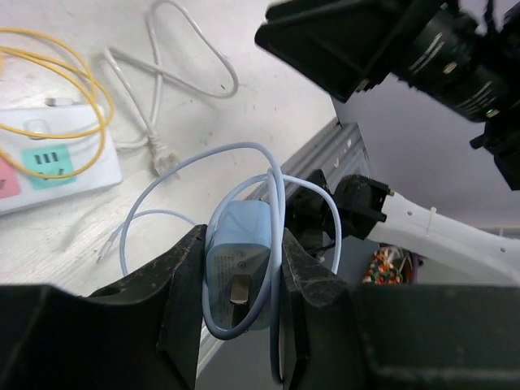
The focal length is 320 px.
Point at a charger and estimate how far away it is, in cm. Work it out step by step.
Location: (237, 257)
Edges: (206, 256), (266, 271)
Span in the image = √((266 - 206)² + (271 - 256)²) = 62 px
Physical span ≈ 2.4 cm
Distance = focal length × physical span / span in the image = 320 × 2.4 / 62 = 12.4 cm
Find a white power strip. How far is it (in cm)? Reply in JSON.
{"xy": [45, 156], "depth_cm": 26.9}
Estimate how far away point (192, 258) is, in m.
0.11
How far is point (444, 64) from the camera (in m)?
0.23
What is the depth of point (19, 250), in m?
0.27
